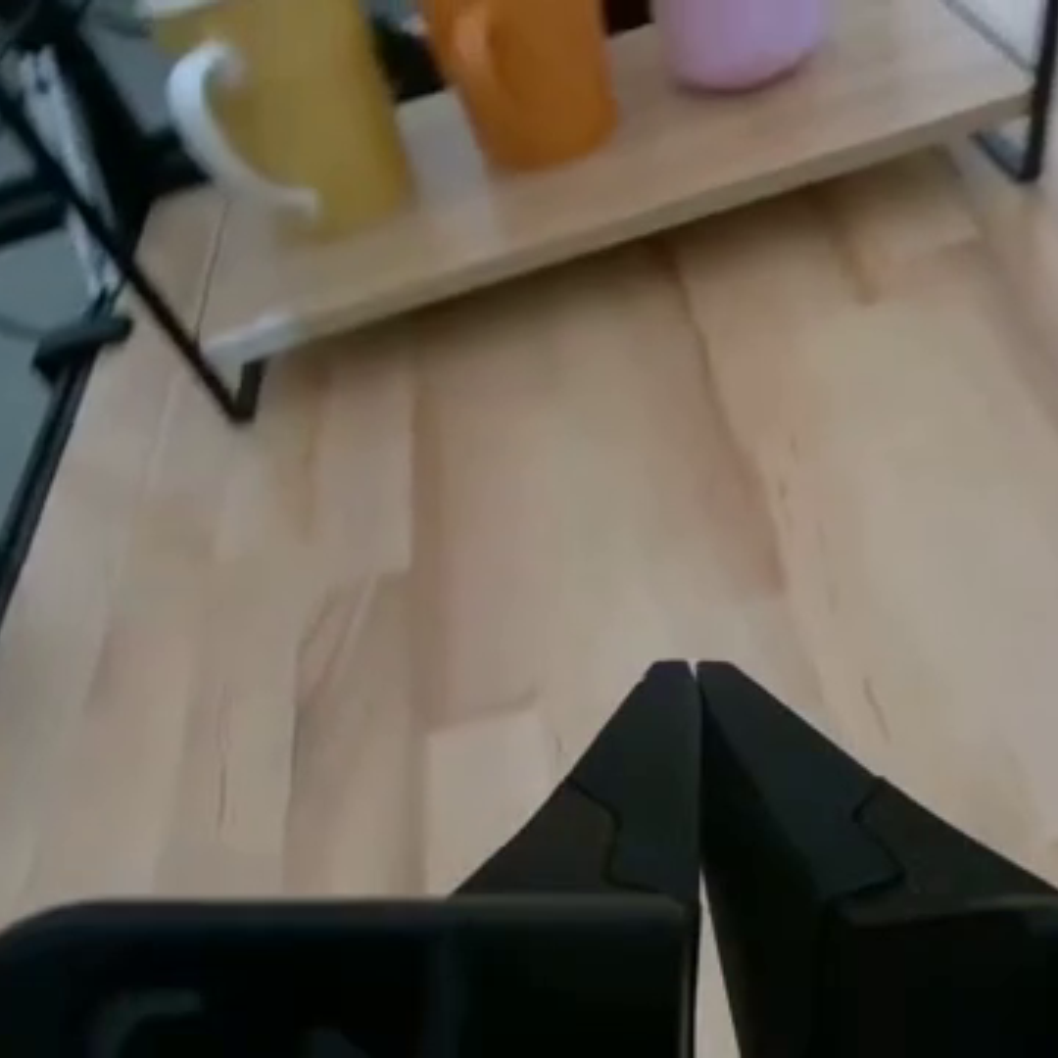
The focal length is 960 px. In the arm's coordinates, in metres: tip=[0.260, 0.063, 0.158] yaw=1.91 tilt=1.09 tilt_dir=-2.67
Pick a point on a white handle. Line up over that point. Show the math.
White handle: pixel (216, 60)
Where the gripper would land: below the image
Offset right in the image: about -0.191 m
Offset up in the image: about 0.349 m
Image right, in the arm's axes = (cos(yaw), sin(yaw)) = (cos(1.91), sin(1.91)) = (-0.333, 0.943)
Image up, in the arm's axes = (-sin(yaw), cos(yaw)) = (-0.943, -0.333)
Move = offset right * image right + offset up * image up = -0.191 * (-0.333, 0.943) + 0.349 * (-0.943, -0.333) = (-0.266, -0.296) m
New position = tip + move = (0.260, 0.063) + (-0.266, -0.296) = (-0.006, -0.233) m
Length of the move = sqrt((-0.266)^2 + (-0.296)^2) = 0.398 m
Lined up before the move (within 0.02 m)? 0.398 >= 0.02, so no
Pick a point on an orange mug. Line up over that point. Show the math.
Orange mug: pixel (521, 57)
Where the gripper would land: below the image
Offset right in the image: about -0.072 m
Offset up in the image: about 0.379 m
Image right, in the arm's axes = (cos(yaw), sin(yaw)) = (cos(1.91), sin(1.91)) = (-0.333, 0.943)
Image up, in the arm's axes = (-sin(yaw), cos(yaw)) = (-0.943, -0.333)
Move = offset right * image right + offset up * image up = -0.072 * (-0.333, 0.943) + 0.379 * (-0.943, -0.333) = (-0.333, -0.194) m
New position = tip + move = (0.260, 0.063) + (-0.333, -0.194) = (-0.073, -0.131) m
Length of the move = sqrt((-0.333)^2 + (-0.194)^2) = 0.385 m
Lined up before the move (within 0.02 m)? 0.385 >= 0.02, so no
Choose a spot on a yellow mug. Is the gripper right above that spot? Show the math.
Yellow mug: pixel (280, 101)
Where the gripper would land: below the image
Offset right in the image: about -0.178 m
Offset up in the image: about 0.361 m
Image right, in the arm's axes = (cos(yaw), sin(yaw)) = (cos(1.91), sin(1.91)) = (-0.333, 0.943)
Image up, in the arm's axes = (-sin(yaw), cos(yaw)) = (-0.943, -0.333)
Move = offset right * image right + offset up * image up = -0.178 * (-0.333, 0.943) + 0.361 * (-0.943, -0.333) = (-0.281, -0.288) m
New position = tip + move = (0.260, 0.063) + (-0.281, -0.288) = (-0.021, -0.225) m
Length of the move = sqrt((-0.281)^2 + (-0.288)^2) = 0.402 m
Lined up (within 0.02 m)? 0.402 >= 0.02, so no
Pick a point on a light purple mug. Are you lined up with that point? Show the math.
Light purple mug: pixel (736, 42)
Where the gripper would land: below the image
Offset right in the image: about 0.021 m
Offset up in the image: about 0.410 m
Image right, in the arm's axes = (cos(yaw), sin(yaw)) = (cos(1.91), sin(1.91)) = (-0.333, 0.943)
Image up, in the arm's axes = (-sin(yaw), cos(yaw)) = (-0.943, -0.333)
Move = offset right * image right + offset up * image up = 0.021 * (-0.333, 0.943) + 0.410 * (-0.943, -0.333) = (-0.394, -0.117) m
New position = tip + move = (0.260, 0.063) + (-0.394, -0.117) = (-0.134, -0.054) m
Length of the move = sqrt((-0.394)^2 + (-0.117)^2) = 0.411 m
Lined up (within 0.02 m)? 0.411 >= 0.02, so no
